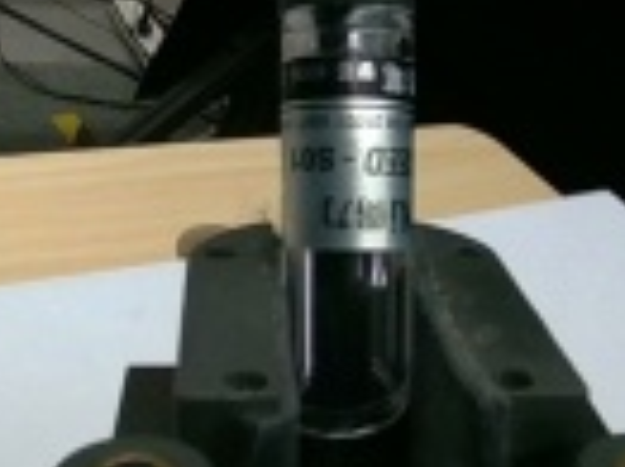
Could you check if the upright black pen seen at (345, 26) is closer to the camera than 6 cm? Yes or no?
No.

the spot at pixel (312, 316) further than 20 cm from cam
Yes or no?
No.

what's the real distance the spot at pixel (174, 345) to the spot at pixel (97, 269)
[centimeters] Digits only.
6.8

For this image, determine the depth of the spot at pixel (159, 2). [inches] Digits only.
78.6

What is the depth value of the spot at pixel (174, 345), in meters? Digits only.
0.358

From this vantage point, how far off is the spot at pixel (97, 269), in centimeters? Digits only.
40.9

